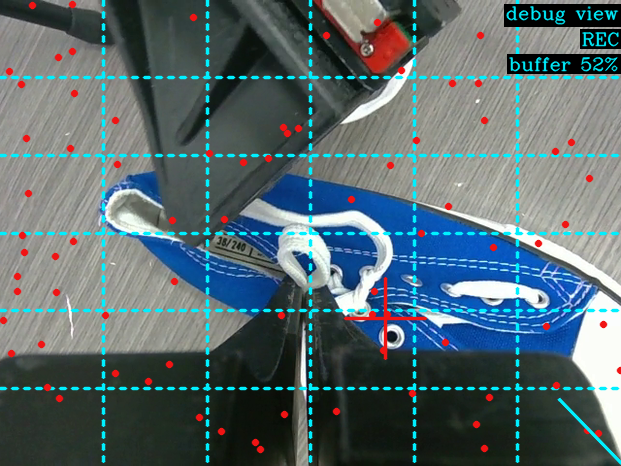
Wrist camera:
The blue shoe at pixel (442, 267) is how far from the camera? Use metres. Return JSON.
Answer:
{"estimate_m": 0.184}
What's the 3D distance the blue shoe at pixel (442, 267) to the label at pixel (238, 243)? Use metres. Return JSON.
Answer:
{"estimate_m": 0.091}
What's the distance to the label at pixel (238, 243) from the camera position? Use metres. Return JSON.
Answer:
{"estimate_m": 0.188}
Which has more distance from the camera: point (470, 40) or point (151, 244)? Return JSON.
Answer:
{"estimate": "point (470, 40)"}
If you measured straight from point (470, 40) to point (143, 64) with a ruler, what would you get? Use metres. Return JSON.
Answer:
{"estimate_m": 0.183}
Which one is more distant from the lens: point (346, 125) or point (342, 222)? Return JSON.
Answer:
{"estimate": "point (346, 125)"}
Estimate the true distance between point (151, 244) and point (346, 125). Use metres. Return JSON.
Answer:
{"estimate_m": 0.119}
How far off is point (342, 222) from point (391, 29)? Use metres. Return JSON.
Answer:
{"estimate_m": 0.116}
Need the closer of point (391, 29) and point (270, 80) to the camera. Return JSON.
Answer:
{"estimate": "point (391, 29)"}
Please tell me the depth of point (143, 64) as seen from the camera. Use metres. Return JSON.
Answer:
{"estimate_m": 0.102}
